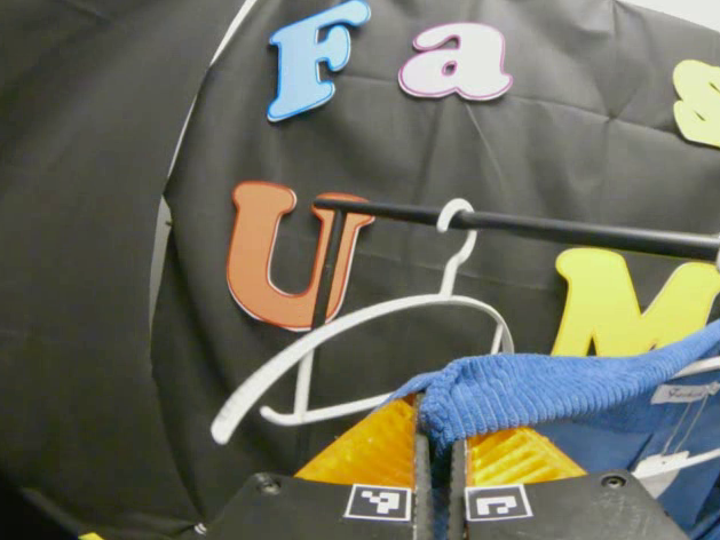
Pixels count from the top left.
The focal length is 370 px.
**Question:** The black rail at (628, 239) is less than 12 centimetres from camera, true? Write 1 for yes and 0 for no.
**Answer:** 0

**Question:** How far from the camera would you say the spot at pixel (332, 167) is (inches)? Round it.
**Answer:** ~24 inches

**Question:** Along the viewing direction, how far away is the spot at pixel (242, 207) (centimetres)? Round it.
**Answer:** ~66 centimetres

